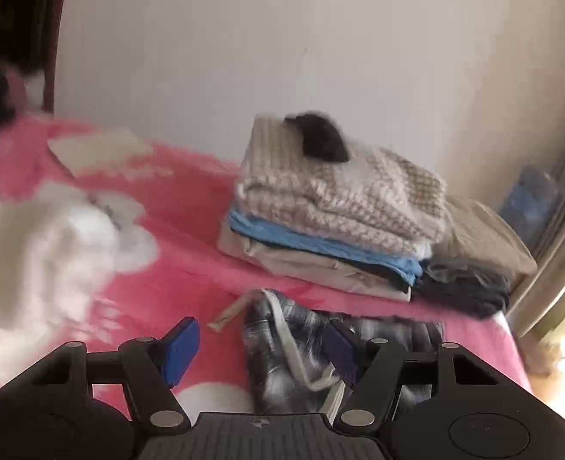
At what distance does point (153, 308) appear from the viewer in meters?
0.338

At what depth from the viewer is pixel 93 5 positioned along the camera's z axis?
109.1 centimetres

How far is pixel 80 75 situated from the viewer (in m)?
1.289

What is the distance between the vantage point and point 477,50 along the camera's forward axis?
3.355 feet

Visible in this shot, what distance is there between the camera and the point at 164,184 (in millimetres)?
547

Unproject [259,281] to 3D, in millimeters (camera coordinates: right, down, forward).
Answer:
(-31, 68, 428)

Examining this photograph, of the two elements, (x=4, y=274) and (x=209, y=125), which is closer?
(x=4, y=274)

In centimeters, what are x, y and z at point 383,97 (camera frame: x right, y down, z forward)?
(41.9, -54.4, 121.3)

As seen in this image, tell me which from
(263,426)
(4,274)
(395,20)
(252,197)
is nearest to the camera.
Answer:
(263,426)

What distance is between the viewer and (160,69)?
125.8cm

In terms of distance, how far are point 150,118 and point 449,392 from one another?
158.7 centimetres

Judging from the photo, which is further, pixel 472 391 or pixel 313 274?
pixel 313 274

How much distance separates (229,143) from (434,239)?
1176 millimetres

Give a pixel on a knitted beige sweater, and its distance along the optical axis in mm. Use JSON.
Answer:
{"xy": [339, 194], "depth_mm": 382}

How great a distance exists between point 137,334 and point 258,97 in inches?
46.87

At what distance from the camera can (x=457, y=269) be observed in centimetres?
44.5

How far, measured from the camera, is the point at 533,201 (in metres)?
1.137

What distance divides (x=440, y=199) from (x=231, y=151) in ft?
3.704
